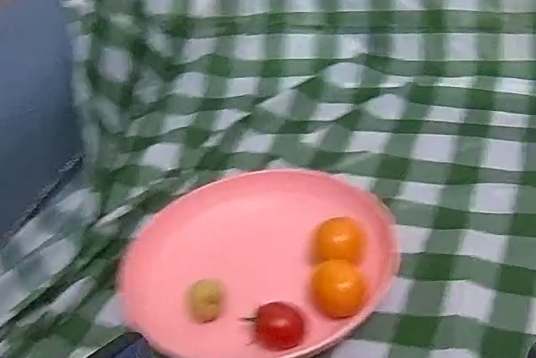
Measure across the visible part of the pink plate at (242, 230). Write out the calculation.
True span ~ 19.5 cm
Opposite edges: (120, 298), (396, 242)
Apparent span = sqrt((396 - 120)**2 + (298 - 242)**2) = 282 px
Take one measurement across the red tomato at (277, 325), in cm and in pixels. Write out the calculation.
True span ~ 3.3 cm
Opposite edges: (254, 333), (303, 318)
Apparent span = sqrt((303 - 254)**2 + (333 - 318)**2) = 51 px
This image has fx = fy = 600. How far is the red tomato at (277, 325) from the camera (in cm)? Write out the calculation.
Distance = focal length * true span / apparent span = 600 * 3.3 / 51 = 38.8 cm
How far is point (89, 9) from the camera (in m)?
0.553
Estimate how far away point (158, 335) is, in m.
0.369
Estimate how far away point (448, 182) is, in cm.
48.8
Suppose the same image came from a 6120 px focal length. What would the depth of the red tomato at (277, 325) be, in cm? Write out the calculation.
Distance = focal length * true span / apparent span = 6120 * 3.3 / 51 = 396.0 cm
